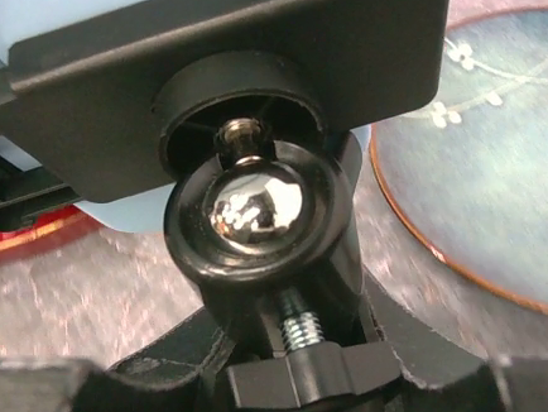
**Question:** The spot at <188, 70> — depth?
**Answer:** 0.07 meters

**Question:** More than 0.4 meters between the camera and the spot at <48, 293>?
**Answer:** No

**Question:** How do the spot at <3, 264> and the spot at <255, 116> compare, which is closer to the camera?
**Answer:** The spot at <255, 116>

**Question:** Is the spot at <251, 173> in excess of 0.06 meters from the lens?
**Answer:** Yes

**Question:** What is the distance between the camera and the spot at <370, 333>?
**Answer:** 0.09 meters

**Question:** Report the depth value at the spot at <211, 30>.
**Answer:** 0.07 meters

